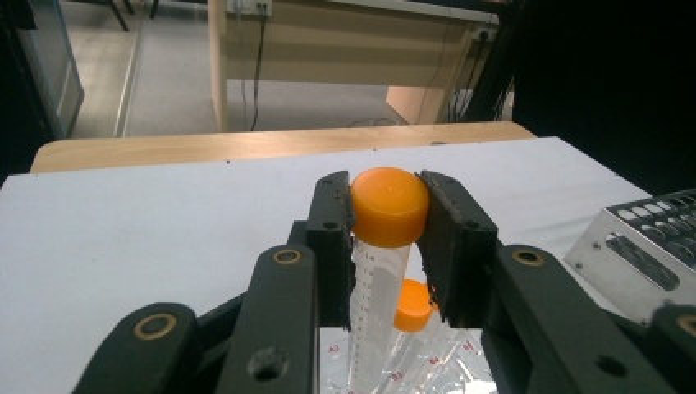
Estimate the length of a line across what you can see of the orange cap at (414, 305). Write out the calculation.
Real size ~ 2.2 cm
Opposite edges: (409, 331), (420, 283)
Size in the image = sqrt((420 - 409)**2 + (331 - 283)**2) = 49 px
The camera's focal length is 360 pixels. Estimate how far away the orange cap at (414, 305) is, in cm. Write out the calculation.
Distance = focal length * real size / size in the image = 360 * 2.2 / 49 = 16.2 cm
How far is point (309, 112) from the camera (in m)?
2.15
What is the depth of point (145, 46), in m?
2.61
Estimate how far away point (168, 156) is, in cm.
44.0
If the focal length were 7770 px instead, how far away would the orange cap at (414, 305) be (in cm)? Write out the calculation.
Distance = focal length * real size / size in the image = 7770 * 2.2 / 49 = 348.9 cm
